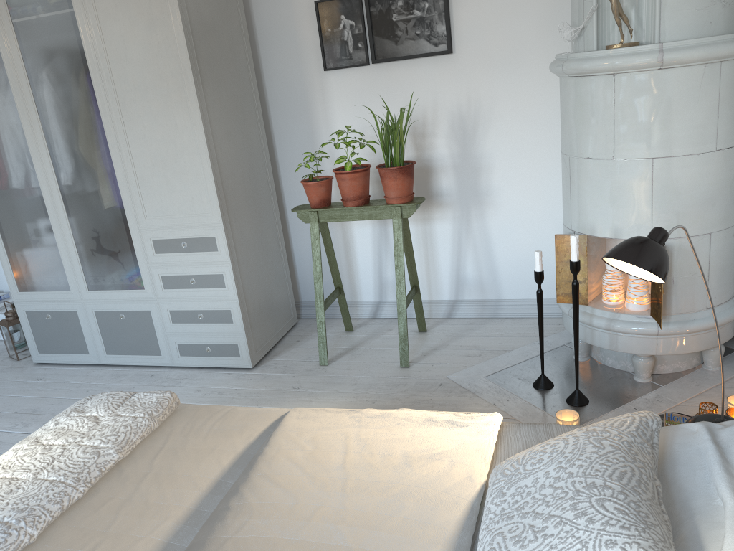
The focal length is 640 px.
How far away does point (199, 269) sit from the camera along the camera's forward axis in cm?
315

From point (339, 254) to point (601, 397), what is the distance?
1.71 meters

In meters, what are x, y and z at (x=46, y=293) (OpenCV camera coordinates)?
(-1.76, 0.03, 3.50)

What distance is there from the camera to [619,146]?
2.40m

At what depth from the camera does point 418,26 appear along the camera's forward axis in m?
3.15

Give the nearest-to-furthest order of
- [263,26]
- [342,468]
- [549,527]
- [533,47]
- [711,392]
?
[549,527] → [342,468] → [711,392] → [533,47] → [263,26]

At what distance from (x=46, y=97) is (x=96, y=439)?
4428 mm

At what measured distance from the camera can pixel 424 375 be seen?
9.82 ft

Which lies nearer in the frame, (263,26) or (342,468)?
(342,468)

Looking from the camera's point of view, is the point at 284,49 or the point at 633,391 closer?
the point at 633,391

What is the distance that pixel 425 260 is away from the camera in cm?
359

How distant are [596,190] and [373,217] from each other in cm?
103

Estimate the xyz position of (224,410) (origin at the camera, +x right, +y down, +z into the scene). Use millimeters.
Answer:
(-404, 349, 1807)

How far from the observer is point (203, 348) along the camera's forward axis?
3326 millimetres

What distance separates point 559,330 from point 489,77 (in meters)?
1.33

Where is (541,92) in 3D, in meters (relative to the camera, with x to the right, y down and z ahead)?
(0.85, -0.95, 3.11)

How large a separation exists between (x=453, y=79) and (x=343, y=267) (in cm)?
122

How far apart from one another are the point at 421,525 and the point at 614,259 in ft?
2.86

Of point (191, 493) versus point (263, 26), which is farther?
point (263, 26)

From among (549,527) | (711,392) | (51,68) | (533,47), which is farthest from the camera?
(51,68)

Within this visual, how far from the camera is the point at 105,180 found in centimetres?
500

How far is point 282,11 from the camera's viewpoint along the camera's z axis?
333cm

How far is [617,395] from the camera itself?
2.61 metres
